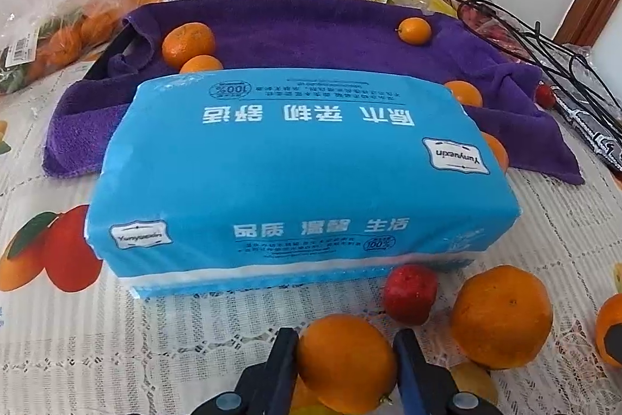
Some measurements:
- For the log: distance between the orange at 503,313 and the small red fruit at 412,286?
- I'd say 3.7 centimetres.
- How broad is the small red fruit at 412,286?
- Around 2.1 centimetres across.
- From this vantage point, how far off is the blue tissue pack?
- Maybe 9.4 centimetres.
